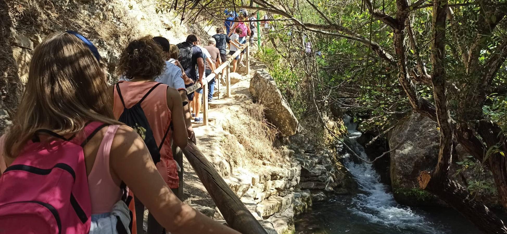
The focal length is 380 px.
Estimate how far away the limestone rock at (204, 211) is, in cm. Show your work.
Edge pixels: (190, 204), (214, 214)
True size ≈ 29.6 cm
Apparent size = √((214 − 190)² + (214 − 204)²) = 26 px
Depth = focal length × true size ÷ apparent size = 380 × 29.6 ÷ 26 = 432.6 cm
